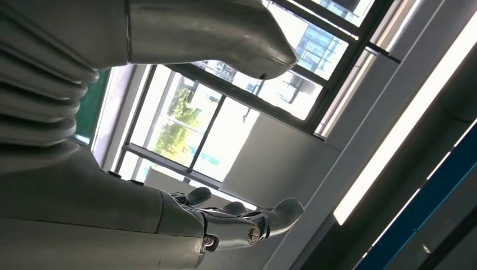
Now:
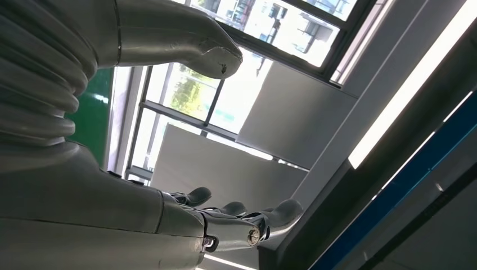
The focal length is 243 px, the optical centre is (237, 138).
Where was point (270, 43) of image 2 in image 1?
[256, 94]
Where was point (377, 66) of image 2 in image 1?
[358, 122]
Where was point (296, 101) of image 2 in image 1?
[281, 151]
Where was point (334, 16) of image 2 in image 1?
[316, 74]
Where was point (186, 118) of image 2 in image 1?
[169, 163]
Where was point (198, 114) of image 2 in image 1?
[183, 158]
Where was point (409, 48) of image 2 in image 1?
[386, 107]
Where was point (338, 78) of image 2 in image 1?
[322, 130]
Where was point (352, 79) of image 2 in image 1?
[335, 132]
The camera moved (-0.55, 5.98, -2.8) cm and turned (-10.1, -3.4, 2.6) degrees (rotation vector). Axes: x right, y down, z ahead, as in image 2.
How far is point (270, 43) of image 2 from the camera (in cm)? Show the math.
Match in image 1: (256, 94)
Lens distortion: small
With the camera's turn undone = (256, 94) rotated by (10.1, 3.4, -2.6) degrees = (269, 46)
Shift in y = 46 - 43 = 3 px, too small to triangulate
Depth ≈ 265.4 cm
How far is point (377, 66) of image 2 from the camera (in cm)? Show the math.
Match in image 1: (358, 122)
Lens distortion: small
With the camera's turn undone = (358, 122) rotated by (10.1, 3.4, -2.6) degrees = (379, 70)
Shift in y = 70 - 66 = 4 px, too small to triangulate
Depth ≈ 256.3 cm
